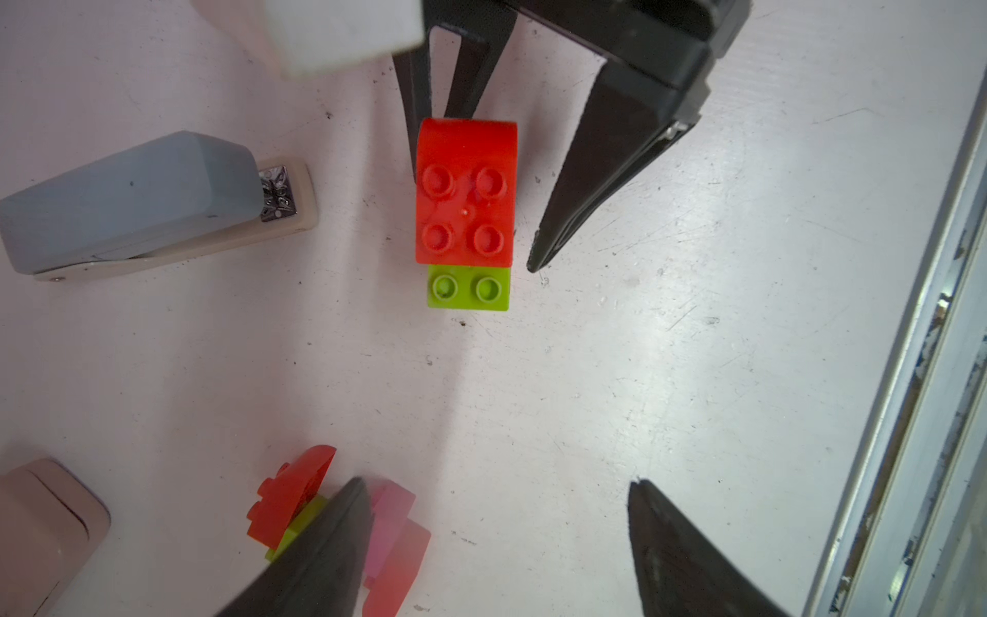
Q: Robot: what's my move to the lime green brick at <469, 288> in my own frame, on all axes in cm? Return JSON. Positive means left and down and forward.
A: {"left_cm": 1.0, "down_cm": -3.4, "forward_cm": 5.6}
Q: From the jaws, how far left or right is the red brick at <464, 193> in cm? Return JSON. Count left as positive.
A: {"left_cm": 1.0}
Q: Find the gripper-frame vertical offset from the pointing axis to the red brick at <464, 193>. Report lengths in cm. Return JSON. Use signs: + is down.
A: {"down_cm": -6.6}
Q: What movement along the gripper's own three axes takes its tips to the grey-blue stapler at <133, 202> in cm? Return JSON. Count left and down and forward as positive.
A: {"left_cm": 15.9, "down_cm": -5.7, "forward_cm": 9.2}
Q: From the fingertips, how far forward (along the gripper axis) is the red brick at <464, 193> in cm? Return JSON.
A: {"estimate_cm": 6.1}
